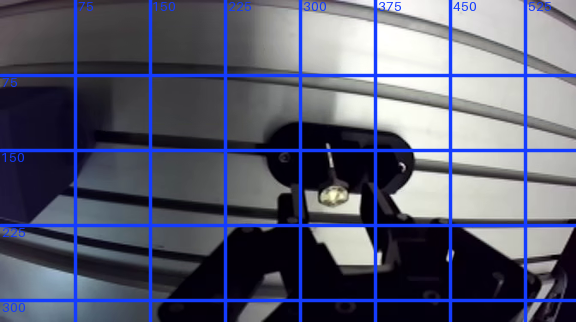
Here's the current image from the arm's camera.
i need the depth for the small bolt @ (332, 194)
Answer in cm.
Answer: ~18.4 centimetres
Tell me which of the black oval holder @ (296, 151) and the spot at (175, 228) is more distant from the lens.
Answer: The spot at (175, 228)
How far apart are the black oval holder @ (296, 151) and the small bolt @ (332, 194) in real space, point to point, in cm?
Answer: ~4.4 centimetres
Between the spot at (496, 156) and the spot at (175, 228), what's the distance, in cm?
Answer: ~26.9 centimetres
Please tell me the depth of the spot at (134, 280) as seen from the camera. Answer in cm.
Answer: ~26.1 centimetres
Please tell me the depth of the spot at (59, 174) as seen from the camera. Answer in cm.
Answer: ~20.1 centimetres
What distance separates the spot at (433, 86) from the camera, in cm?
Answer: ~20.7 centimetres
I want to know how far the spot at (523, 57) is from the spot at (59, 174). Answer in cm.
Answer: ~37.1 centimetres
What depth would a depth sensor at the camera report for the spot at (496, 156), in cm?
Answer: ~22.9 centimetres
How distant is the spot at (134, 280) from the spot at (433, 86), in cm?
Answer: ~29.0 centimetres
